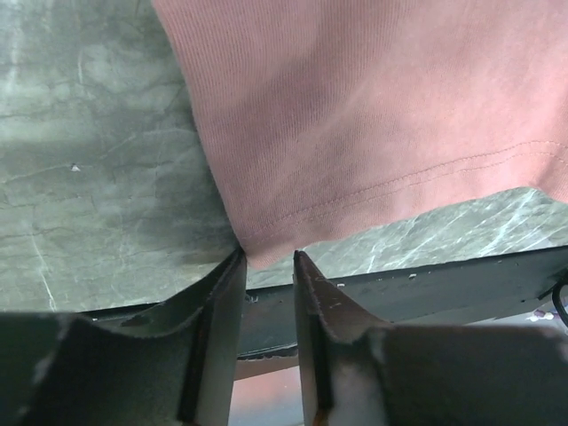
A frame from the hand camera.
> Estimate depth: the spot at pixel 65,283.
5.2 inches or so.
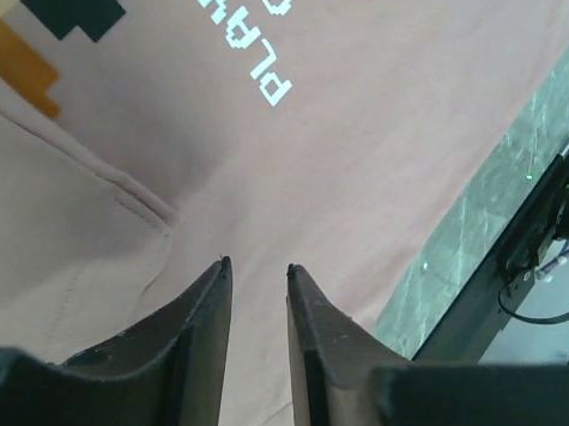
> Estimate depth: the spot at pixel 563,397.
1.3 inches or so.
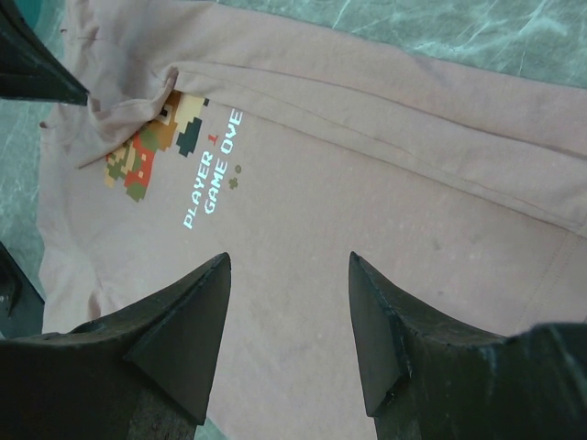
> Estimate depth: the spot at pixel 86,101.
14.4 inches or so.
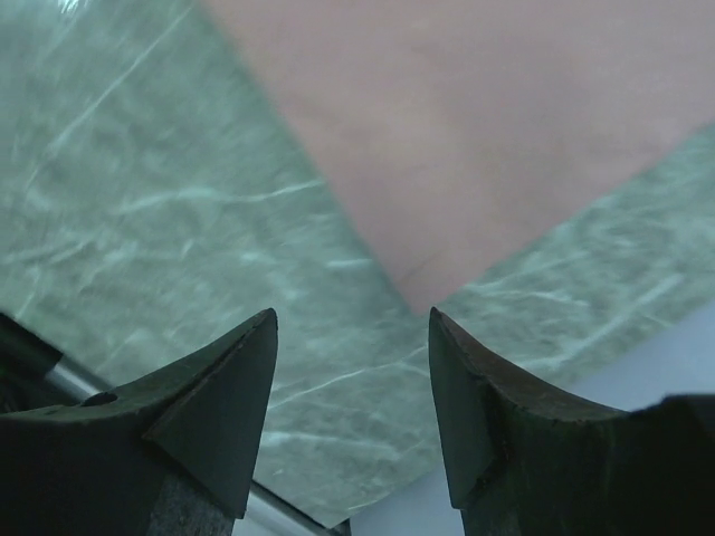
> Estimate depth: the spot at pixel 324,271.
9.2 inches or so.
